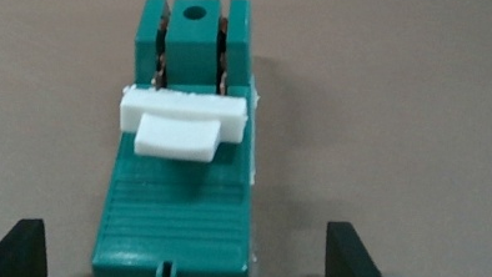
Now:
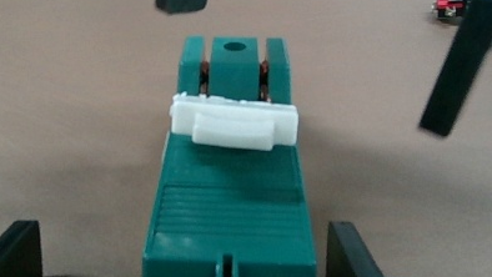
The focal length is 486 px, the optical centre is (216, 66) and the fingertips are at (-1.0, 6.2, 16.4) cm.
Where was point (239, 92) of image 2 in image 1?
[195, 73]
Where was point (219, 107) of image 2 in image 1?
[166, 106]
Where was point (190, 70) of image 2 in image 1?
[146, 46]
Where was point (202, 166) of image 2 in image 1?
[153, 160]
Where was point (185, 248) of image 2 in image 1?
[130, 254]
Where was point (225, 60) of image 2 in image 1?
[183, 35]
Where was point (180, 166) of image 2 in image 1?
[132, 158]
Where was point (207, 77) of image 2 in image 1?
[164, 51]
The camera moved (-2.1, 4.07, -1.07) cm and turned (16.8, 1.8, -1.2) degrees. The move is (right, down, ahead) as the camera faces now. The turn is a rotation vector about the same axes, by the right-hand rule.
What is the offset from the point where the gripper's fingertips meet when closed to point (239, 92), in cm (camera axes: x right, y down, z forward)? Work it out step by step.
In image 1: (195, 73)
Lens distortion: small
With the camera's turn undone = (195, 73) rotated by (-16.8, -1.8, 1.2) degrees = (176, 220)
Disparity in y = 220 - 92 = 128 px
Pixels from centre = 220 - 66 = 154 px
Depth = (focal length * move down - pixels from centre * move ahead) / disparity = (486 * 4.07 - 154 * (-1.07)) / 128 = (1978.02 - (-164.78)) / 128 = 2142.8 / 128 = 16.7 cm
Right of the camera = (x - centre x) * depth / focal length = (239 - 216) * 16.7 / 486 = 0.8 cm
Down from the camera = (y - centre y) * depth / focal length = (92 - 66) * 16.7 / 486 = 0.9 cm
Offset = (right, down, depth) - fingertips = (0.8, 0.9, 16.7) - (-1.0, 6.2, 16.4) = (1.8, -5.3, 0.3) cm
Between the fingers? no
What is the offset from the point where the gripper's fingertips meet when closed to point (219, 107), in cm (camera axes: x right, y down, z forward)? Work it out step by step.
In image 1: (166, 106)
Lens distortion: small
With the camera's turn undone = (166, 106) rotated by (-16.8, -1.8, 1.2) degrees = (144, 257)
Disparity in y = 257 - 107 = 150 px
Pixels from centre = 257 - 66 = 191 px
Depth = (focal length * move down - pixels from centre * move ahead) / disparity = (486 * 4.07 - 191 * (-1.07)) / 150 = (1978.02 - (-204.37)) / 150 = 2182.39 / 150 = 14.5 cm
Right of the camera = (x - centre x) * depth / focal length = (219 - 216) * 14.5 / 486 = 0.1 cm
Down from the camera = (y - centre y) * depth / focal length = (107 - 66) * 14.5 / 486 = 1.2 cm
Offset = (right, down, depth) - fingertips = (0.1, 1.2, 14.5) - (-1.0, 6.2, 16.4) = (1.1, -5.0, -1.9) cm
Between the fingers? no
